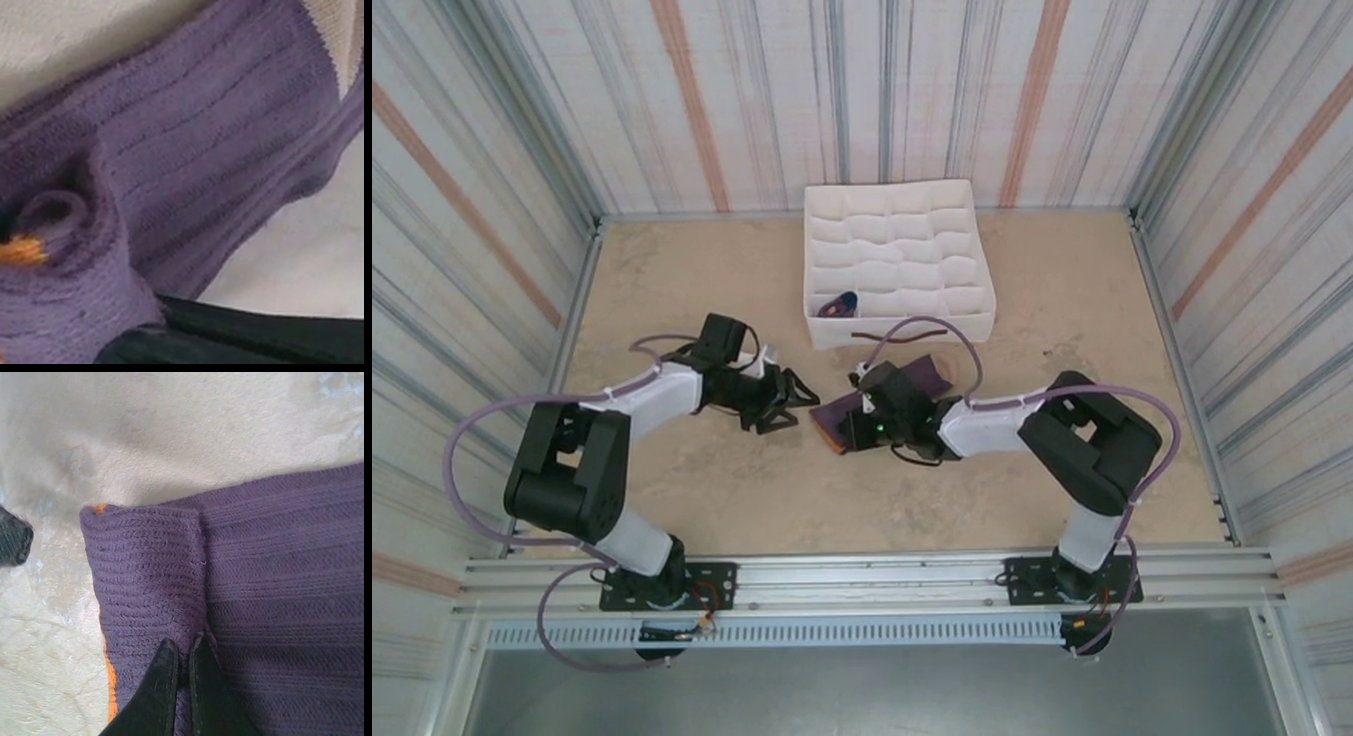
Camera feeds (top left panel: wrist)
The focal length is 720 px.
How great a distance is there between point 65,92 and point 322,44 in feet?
0.26

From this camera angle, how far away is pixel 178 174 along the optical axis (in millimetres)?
167

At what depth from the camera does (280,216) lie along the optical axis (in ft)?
0.83

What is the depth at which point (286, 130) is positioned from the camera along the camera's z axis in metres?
0.19

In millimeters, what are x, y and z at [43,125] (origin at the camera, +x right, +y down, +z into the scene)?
(-26, -10, 130)

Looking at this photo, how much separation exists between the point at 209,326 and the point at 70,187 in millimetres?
47

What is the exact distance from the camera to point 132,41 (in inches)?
5.96

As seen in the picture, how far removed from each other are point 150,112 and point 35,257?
0.05 m

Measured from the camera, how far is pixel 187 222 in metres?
0.18

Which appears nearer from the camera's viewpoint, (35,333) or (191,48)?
(35,333)

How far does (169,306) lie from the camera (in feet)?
0.52

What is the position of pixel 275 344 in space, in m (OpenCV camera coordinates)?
(0.020, 0.036, 0.159)

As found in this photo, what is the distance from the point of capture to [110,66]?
5.72 inches

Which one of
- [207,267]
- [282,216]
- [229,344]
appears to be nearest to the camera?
[229,344]

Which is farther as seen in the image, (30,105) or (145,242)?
(145,242)

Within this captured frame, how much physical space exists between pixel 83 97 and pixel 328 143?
111 mm

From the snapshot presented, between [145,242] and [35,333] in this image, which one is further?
[145,242]

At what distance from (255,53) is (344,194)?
140 millimetres

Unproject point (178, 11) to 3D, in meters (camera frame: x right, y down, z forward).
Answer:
(-0.001, -0.037, 0.161)

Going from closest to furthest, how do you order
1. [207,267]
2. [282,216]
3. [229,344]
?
1. [229,344]
2. [207,267]
3. [282,216]

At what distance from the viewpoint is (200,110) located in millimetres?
166

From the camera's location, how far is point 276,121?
18.8 cm
